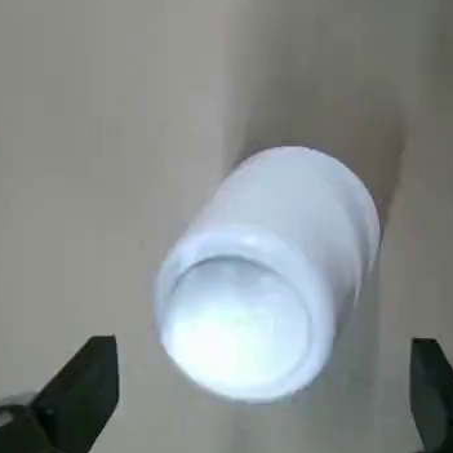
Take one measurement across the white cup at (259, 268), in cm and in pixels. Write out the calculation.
Actual size ≈ 5.3 cm
Edge pixels: (185, 231), (345, 312)
Size in the image = sqrt((345 - 185)^2 + (312 - 231)^2) = 179 px
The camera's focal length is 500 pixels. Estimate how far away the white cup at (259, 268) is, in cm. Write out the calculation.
Distance from the camera = focal length * actual size / size in the image = 500 * 5.3 / 179 = 14.8 cm
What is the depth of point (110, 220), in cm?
23.9
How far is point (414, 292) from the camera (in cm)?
21.8
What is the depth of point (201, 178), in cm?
22.5
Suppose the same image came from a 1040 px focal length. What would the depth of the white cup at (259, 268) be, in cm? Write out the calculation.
Distance from the camera = focal length * actual size / size in the image = 1040 * 5.3 / 179 = 30.8 cm
